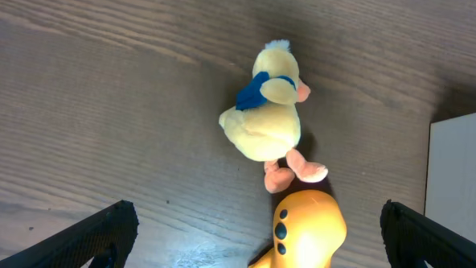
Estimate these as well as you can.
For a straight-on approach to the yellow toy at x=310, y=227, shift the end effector 47mm to the right and 102mm down.
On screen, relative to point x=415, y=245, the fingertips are higher.
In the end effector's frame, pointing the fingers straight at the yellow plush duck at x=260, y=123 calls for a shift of 4mm to the right and 28mm down.
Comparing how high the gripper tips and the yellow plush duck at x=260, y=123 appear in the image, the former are lower.
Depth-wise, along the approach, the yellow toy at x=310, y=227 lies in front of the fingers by 88mm.
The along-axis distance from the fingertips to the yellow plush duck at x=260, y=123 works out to 135mm.
